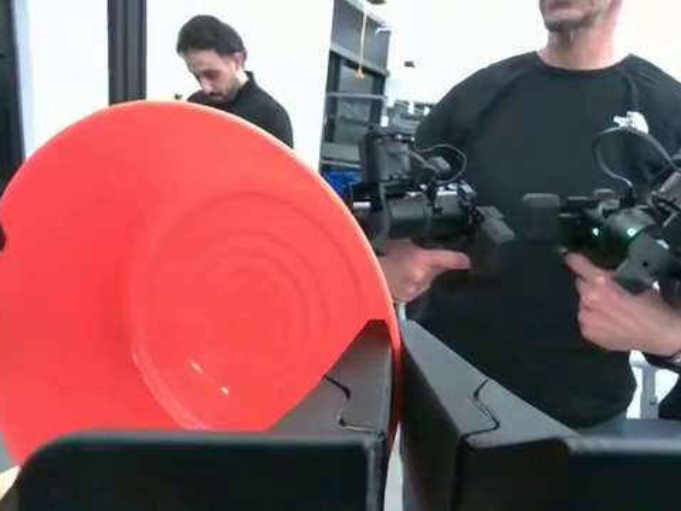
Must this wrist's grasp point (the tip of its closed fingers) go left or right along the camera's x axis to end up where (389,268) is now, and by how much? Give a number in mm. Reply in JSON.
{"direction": "right", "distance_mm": 55}

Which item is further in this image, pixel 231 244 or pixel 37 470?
pixel 231 244

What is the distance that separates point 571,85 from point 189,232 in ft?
2.428

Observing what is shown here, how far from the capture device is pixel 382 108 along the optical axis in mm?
4668

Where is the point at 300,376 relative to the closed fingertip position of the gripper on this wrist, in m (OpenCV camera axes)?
(-0.024, 0.018, 0.036)

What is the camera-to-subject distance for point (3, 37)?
282.9cm

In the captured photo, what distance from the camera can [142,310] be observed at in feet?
0.501

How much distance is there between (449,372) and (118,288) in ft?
0.384

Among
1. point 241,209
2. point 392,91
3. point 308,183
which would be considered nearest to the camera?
point 308,183

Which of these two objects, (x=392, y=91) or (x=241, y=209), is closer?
(x=241, y=209)

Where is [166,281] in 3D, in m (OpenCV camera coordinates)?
(-0.057, 0.009, 0.151)

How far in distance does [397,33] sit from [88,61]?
110.92 inches

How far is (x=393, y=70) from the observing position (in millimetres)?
4580

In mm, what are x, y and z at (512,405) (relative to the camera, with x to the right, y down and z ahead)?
(25, 22, 65)

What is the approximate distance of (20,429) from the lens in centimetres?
13.2

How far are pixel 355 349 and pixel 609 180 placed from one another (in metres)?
0.719

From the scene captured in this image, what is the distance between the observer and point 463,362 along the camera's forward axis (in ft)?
0.265

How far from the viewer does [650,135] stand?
660 mm

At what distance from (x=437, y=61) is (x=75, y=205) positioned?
478.6 cm

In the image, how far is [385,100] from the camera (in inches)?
183.29

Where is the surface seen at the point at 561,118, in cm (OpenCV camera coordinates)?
(34.2, -21.2, 70.6)

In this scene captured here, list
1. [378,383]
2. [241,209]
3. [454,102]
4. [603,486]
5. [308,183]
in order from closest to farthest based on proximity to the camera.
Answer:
1. [603,486]
2. [378,383]
3. [308,183]
4. [241,209]
5. [454,102]

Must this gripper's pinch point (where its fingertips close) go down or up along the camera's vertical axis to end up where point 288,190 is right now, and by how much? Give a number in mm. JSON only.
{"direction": "up", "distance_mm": 38}

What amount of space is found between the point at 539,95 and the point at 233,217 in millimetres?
722

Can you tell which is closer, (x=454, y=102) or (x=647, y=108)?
(x=647, y=108)

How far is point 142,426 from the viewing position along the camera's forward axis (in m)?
0.146

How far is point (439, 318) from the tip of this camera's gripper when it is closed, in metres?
0.732
